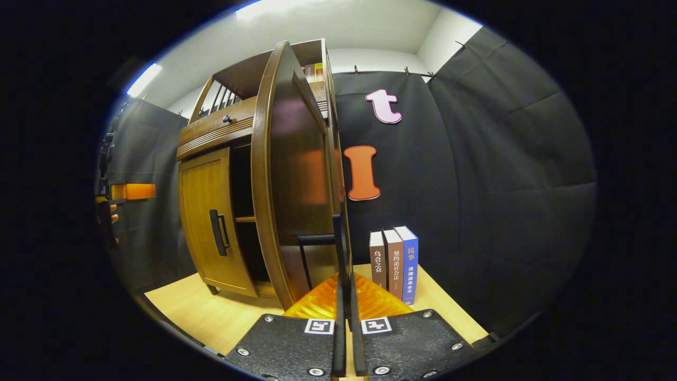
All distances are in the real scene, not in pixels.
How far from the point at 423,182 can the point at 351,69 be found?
1.075 metres

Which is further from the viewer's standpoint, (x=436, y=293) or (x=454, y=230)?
(x=454, y=230)

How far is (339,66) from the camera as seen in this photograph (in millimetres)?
969

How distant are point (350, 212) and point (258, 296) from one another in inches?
23.66

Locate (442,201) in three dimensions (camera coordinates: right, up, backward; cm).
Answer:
(53.2, -4.4, -76.1)

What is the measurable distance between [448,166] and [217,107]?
128.9cm

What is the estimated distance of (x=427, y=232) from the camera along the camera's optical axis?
2.531 feet

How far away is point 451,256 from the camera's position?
72.8 cm

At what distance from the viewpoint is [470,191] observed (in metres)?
0.667

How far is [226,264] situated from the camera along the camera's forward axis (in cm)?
40.1

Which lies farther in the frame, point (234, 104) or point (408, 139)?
point (408, 139)

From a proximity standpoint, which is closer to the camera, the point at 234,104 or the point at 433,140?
the point at 234,104

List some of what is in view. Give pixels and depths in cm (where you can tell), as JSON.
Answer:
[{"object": "desk", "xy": [211, 317]}, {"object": "cabinet", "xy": [222, 206], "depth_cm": 39.4}]

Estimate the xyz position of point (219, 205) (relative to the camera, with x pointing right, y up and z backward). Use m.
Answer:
(-0.342, -0.034, -0.394)

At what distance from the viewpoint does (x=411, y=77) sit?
850mm

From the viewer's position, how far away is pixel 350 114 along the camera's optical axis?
0.848 metres

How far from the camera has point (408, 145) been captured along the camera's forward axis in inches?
31.87

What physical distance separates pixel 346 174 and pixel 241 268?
0.657 m
